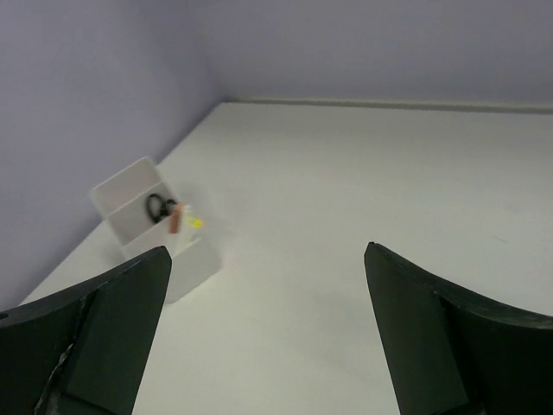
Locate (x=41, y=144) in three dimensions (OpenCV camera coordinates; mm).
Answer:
(-402, -111, 575)

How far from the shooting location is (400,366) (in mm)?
109

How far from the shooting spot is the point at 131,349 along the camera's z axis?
113mm

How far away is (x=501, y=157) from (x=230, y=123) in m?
0.522

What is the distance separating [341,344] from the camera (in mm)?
353

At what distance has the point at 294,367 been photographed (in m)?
0.353

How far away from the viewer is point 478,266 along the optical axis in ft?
1.188

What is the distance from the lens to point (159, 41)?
0.714 meters

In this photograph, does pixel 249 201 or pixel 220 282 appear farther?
pixel 249 201

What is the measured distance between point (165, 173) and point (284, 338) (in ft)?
1.492

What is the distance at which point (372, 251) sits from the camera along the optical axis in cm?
14.0

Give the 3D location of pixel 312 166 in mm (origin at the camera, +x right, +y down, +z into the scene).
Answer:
(56, -72, 564)

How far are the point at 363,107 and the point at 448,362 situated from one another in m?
0.676

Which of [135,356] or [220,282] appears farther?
[220,282]

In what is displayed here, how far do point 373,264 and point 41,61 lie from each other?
650 millimetres

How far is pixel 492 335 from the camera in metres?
0.061

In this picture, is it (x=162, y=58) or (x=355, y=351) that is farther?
(x=162, y=58)

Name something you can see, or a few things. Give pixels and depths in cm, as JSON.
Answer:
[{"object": "scissors", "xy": [158, 207], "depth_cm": 48.5}]
